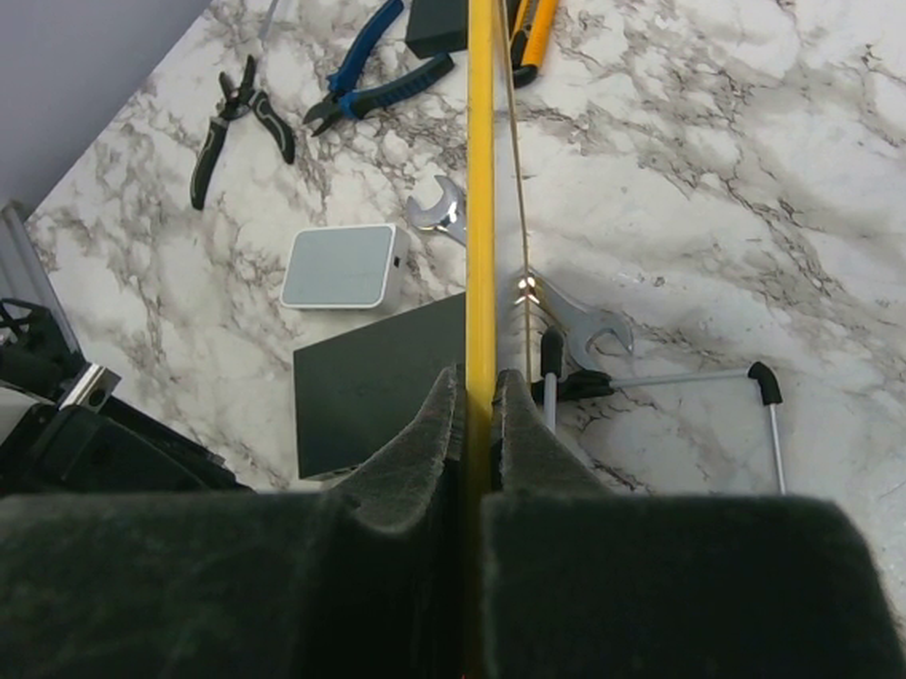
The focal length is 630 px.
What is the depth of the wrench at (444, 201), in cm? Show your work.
Actual span ~ 4.3 cm
Edges: (434, 231), (452, 181)
Span in the image = sqrt((452 - 434)**2 + (231 - 181)**2) = 53 px
Distance from the camera = focal length * actual span / span in the image = 630 * 4.3 / 53 = 51.1 cm
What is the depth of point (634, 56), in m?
0.48
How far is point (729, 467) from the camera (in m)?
0.36
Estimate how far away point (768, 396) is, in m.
0.36
